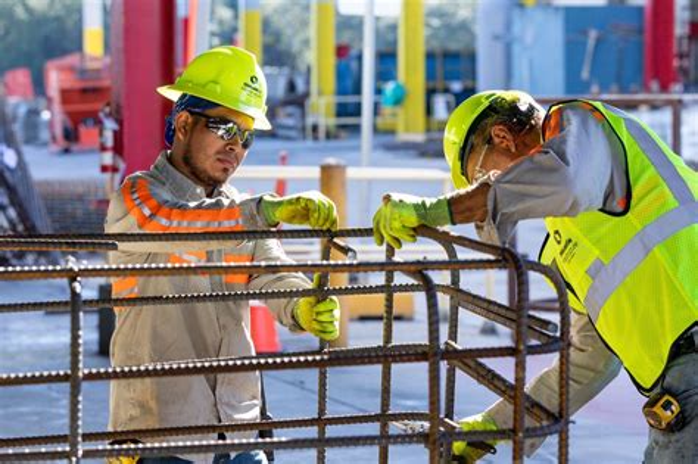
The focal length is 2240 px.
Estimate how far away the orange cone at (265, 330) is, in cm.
1418.0
